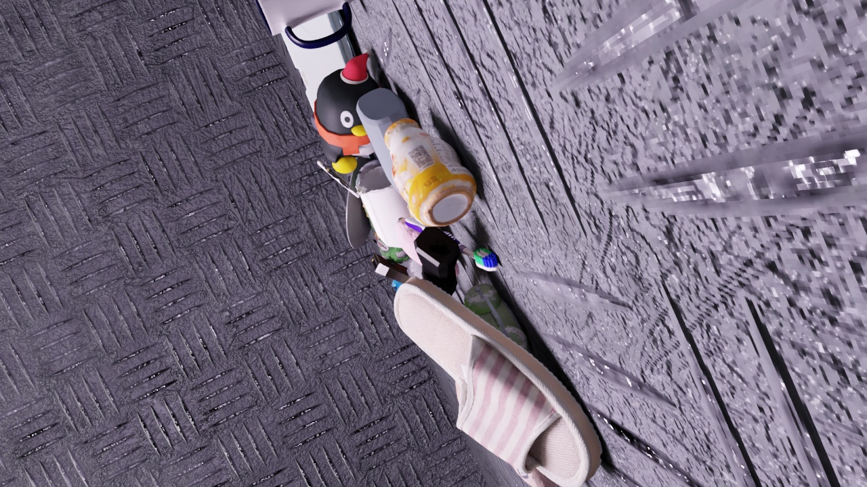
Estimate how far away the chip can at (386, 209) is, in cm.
100.0
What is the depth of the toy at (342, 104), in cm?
73.4
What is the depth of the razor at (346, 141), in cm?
90.5
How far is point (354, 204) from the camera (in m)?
1.013
